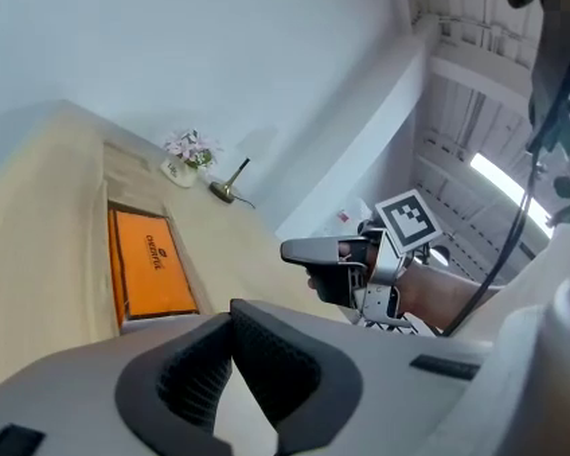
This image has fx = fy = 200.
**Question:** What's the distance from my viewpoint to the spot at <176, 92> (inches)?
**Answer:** 25.2in

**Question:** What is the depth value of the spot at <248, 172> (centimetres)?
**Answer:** 123.0cm

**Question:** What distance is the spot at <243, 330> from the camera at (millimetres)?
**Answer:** 95mm

